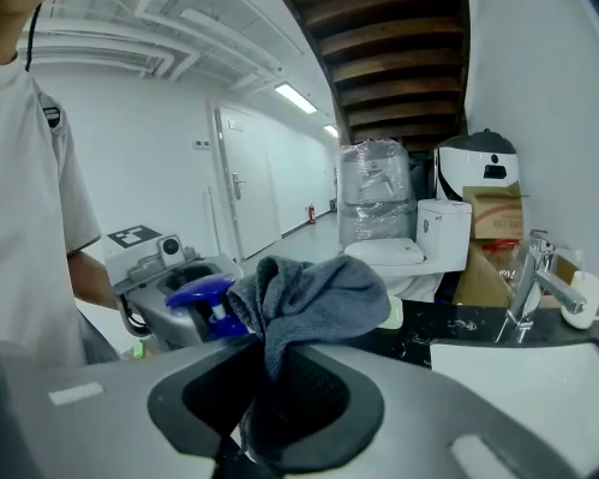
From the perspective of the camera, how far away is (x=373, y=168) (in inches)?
46.34

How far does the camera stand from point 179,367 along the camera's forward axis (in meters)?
0.057

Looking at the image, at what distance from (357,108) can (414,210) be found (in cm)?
133.0

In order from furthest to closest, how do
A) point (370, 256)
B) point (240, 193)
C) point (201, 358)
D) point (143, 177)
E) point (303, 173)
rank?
point (303, 173) > point (240, 193) > point (143, 177) > point (370, 256) > point (201, 358)

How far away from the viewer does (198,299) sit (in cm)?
10.1

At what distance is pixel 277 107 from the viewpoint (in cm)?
288.4

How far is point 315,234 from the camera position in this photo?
3.405 metres

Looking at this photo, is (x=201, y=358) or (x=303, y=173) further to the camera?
(x=303, y=173)

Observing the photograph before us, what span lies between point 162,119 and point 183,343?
212.2 centimetres

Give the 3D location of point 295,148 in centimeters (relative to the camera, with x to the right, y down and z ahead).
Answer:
(-4.2, -184.8, 348.2)

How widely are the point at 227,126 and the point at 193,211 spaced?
1190mm

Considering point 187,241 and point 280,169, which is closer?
point 187,241

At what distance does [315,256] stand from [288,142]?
2263 millimetres

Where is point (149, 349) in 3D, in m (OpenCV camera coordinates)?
(-1.221, 0.929, 1.056)

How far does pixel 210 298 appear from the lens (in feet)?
0.345

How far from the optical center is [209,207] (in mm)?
1844

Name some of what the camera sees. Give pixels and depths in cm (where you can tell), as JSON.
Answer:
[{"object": "bunched grey-blue cloth", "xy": [309, 291], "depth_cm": 10.2}, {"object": "tap", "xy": [531, 286]}, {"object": "pump", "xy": [197, 293], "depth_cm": 10.0}]

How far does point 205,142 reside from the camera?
1.750m
